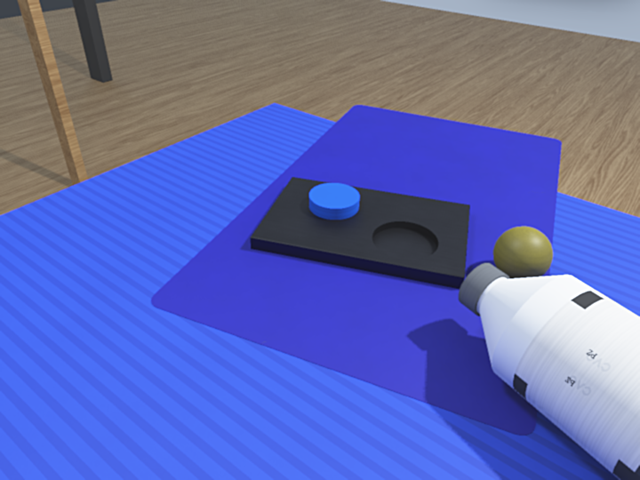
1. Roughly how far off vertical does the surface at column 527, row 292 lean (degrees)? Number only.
48
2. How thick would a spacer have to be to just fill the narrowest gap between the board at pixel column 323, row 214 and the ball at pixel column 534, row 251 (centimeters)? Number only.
1.8
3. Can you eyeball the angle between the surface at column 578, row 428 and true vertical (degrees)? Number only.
8
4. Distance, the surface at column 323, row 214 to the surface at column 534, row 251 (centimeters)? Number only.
15.9
